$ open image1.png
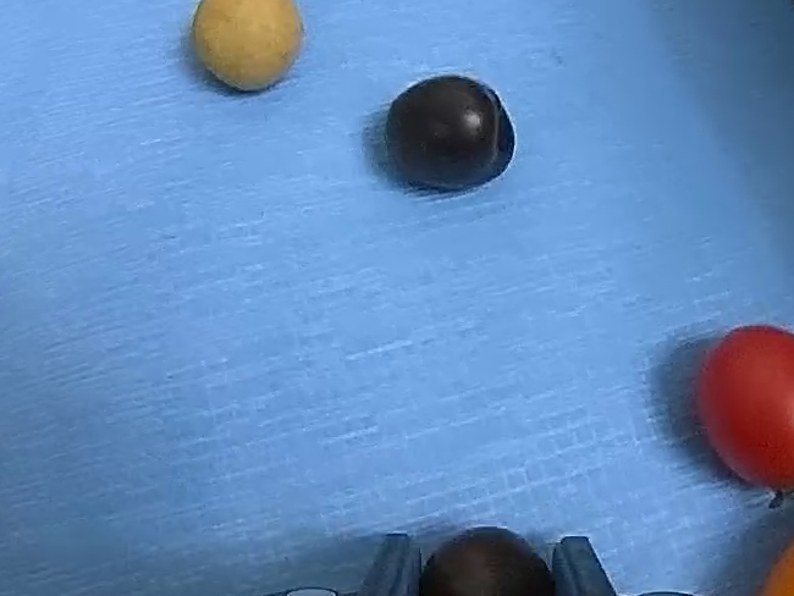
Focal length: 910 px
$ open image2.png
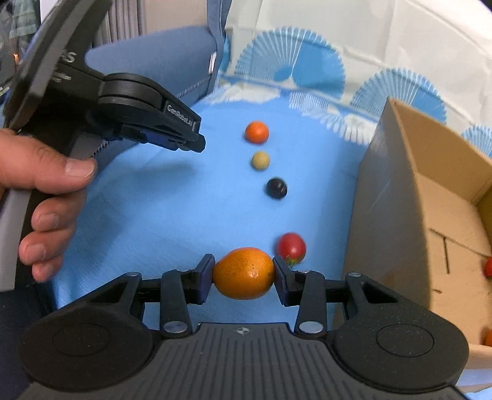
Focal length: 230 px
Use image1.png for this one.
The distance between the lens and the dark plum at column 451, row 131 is 18.8 cm.
